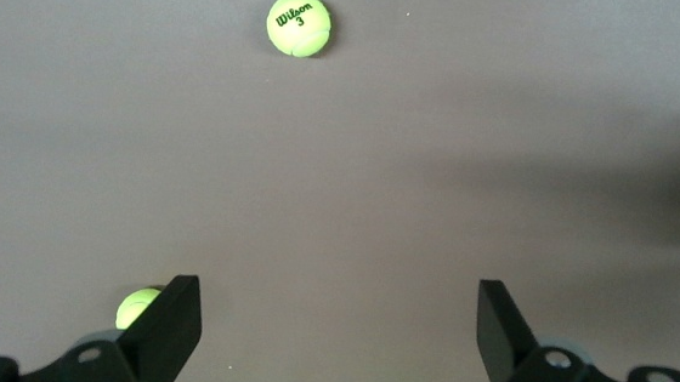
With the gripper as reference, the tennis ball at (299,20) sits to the left.
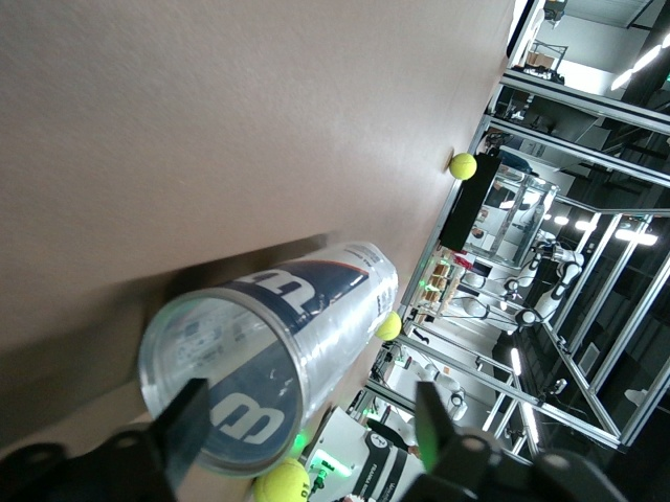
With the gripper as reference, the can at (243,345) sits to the left.
